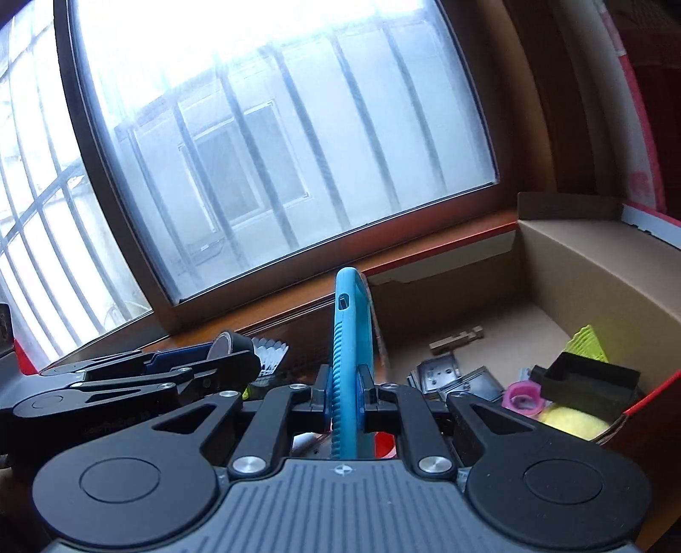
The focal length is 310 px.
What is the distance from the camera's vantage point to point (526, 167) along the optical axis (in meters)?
0.48

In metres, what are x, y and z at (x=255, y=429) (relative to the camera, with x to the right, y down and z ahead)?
(-0.021, 0.032, 0.070)

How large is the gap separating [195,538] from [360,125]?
2.177ft

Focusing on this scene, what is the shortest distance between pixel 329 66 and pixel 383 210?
0.33 metres

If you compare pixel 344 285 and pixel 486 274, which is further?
pixel 486 274

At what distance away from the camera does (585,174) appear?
0.40 m

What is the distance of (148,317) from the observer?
1.840 ft

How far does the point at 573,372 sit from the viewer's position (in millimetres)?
246

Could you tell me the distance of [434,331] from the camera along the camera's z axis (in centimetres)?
44.3

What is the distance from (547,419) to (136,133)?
0.73 meters

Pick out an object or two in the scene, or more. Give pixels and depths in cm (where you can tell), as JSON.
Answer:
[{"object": "tape roll", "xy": [225, 347]}, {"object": "light blue silicone case", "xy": [350, 340], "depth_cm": 13.8}, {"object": "box", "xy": [596, 272], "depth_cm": 24.5}, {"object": "yellow ball", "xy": [570, 420], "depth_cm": 20.0}, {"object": "pink ring", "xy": [521, 397]}, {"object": "black tray", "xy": [591, 383]}]

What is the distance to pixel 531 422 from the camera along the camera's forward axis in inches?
2.59

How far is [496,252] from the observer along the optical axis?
408 millimetres

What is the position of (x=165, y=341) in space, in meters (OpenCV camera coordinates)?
(-0.332, 0.083, 0.530)

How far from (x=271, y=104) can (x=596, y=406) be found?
68.0 centimetres

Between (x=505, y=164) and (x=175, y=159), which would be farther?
(x=175, y=159)

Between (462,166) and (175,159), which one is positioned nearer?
(175,159)

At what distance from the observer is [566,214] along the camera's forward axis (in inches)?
14.96
